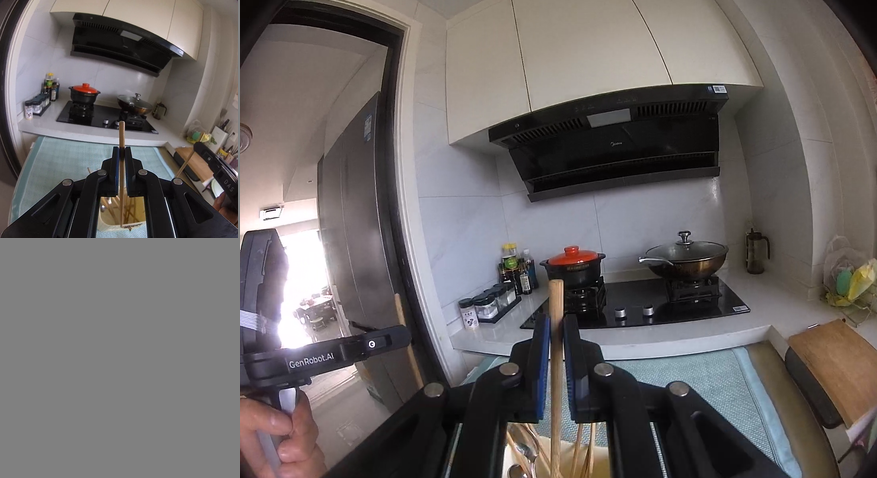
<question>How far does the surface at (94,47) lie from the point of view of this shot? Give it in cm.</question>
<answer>78.8 centimeters.</answer>
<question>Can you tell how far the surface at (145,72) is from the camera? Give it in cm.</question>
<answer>103.4 centimeters.</answer>
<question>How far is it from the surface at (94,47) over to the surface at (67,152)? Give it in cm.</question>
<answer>80.7 centimeters.</answer>
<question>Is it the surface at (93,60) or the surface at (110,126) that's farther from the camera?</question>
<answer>The surface at (93,60).</answer>
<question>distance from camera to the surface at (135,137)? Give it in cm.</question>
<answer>71.7 centimeters.</answer>
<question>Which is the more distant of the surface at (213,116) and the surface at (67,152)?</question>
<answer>The surface at (213,116).</answer>
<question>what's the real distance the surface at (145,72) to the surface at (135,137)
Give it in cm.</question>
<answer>67.4 centimeters.</answer>
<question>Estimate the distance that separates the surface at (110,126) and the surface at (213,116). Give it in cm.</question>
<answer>90.1 centimeters.</answer>
